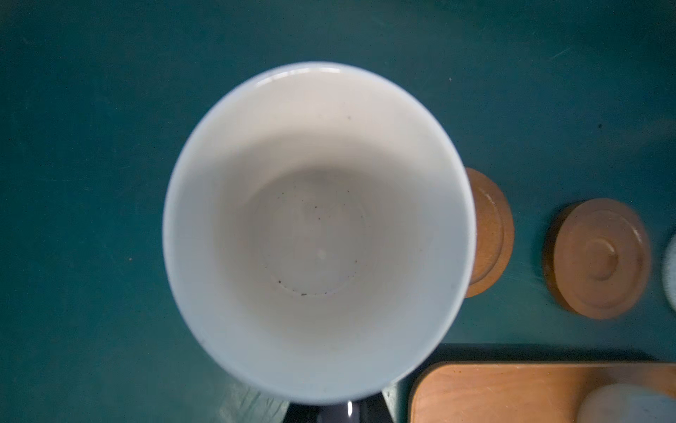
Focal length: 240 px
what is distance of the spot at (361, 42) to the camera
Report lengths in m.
~0.207 metres

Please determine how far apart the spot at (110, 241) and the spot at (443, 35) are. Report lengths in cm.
~32.4 centimetres

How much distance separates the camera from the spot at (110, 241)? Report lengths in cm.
~18.2 centimetres

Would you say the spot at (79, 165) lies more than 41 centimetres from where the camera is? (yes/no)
no

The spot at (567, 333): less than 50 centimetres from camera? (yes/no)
yes

